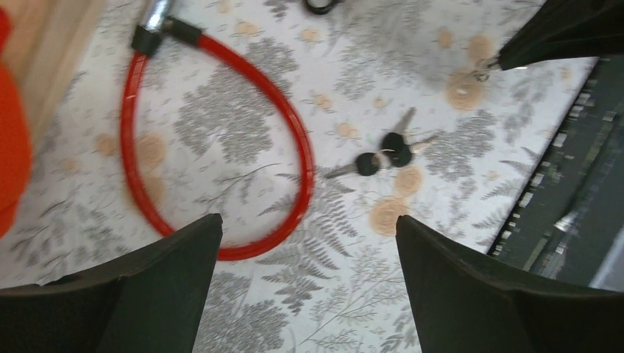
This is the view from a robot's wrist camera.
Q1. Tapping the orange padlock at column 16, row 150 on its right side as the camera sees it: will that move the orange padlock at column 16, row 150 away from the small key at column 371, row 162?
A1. yes

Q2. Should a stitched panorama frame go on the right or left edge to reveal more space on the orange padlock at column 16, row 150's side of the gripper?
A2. left

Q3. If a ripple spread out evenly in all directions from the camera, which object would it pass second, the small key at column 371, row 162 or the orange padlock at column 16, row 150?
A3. the small key

